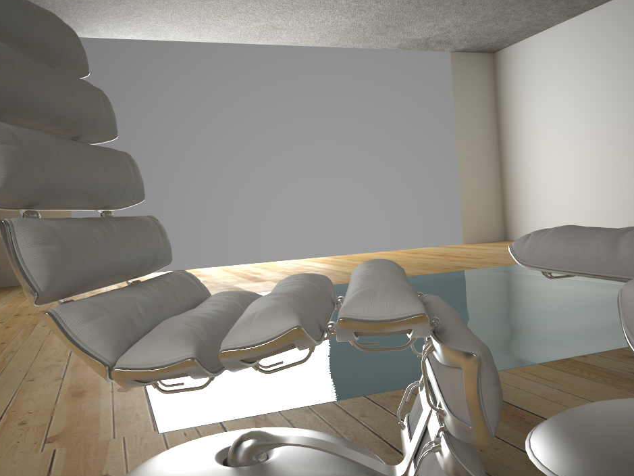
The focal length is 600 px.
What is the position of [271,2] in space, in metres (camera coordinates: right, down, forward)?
(-0.41, -2.14, 5.37)

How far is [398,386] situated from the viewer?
1.69 metres

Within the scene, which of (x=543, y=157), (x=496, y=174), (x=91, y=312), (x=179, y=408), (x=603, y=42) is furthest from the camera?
(x=496, y=174)

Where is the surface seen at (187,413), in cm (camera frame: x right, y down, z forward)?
(-34, 46, 159)

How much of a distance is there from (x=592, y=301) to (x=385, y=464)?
2.09 meters

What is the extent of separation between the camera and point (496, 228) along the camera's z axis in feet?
25.5

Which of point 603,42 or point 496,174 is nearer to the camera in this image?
point 603,42

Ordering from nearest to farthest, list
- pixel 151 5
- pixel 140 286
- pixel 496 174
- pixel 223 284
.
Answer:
1. pixel 140 286
2. pixel 223 284
3. pixel 151 5
4. pixel 496 174

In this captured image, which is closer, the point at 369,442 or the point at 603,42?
the point at 369,442

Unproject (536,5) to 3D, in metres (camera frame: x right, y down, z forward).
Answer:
(2.21, -2.34, 5.91)

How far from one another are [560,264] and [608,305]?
1759 millimetres

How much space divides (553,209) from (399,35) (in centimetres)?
269

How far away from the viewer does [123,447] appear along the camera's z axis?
1.38 meters

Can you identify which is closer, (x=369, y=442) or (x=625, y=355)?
(x=369, y=442)

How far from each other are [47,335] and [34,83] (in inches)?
87.2

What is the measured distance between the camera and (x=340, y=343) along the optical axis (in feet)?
7.51

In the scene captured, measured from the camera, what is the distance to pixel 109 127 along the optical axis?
1330 millimetres

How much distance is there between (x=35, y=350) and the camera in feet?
8.44

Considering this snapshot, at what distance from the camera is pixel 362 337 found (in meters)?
2.37

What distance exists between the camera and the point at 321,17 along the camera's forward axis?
5866 mm

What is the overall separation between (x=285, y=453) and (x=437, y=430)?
301 millimetres

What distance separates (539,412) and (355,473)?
1.89 feet

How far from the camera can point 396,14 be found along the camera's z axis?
233 inches
